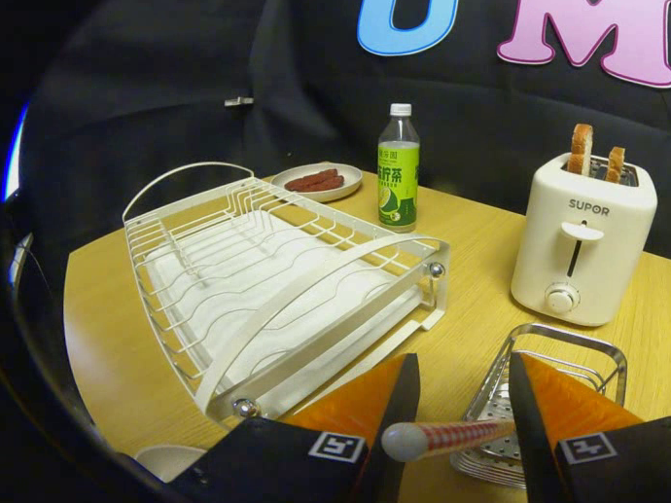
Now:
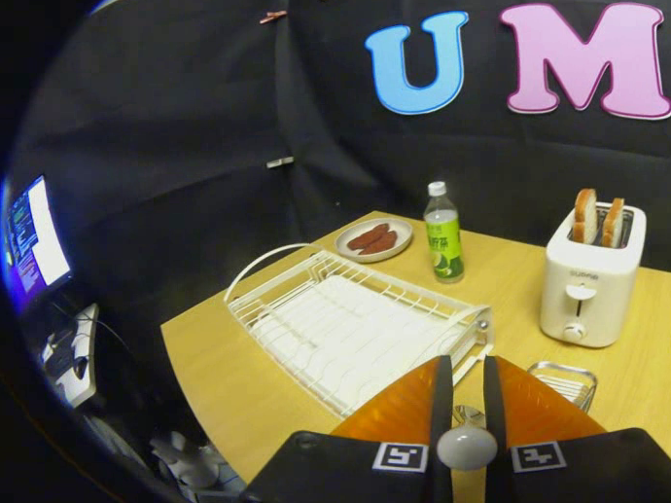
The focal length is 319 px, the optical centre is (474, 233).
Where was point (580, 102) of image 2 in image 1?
[577, 59]
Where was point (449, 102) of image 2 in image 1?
[432, 46]
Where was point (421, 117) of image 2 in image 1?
[398, 60]
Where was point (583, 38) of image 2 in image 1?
[592, 0]
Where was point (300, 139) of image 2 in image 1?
[266, 81]
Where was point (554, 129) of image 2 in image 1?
[544, 85]
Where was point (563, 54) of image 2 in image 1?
[567, 12]
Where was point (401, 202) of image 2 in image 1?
[356, 155]
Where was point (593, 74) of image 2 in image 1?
[596, 34]
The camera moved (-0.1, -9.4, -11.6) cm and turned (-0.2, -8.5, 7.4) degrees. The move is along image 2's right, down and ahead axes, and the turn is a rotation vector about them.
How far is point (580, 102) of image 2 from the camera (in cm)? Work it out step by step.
Same point in image 1: (577, 59)
Lens distortion: too large to triangulate
Depth by eye ~ 56.6 cm
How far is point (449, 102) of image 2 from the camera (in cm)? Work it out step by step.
Same point in image 1: (432, 46)
Lens distortion: too large to triangulate
Depth by eye ~ 68.9 cm
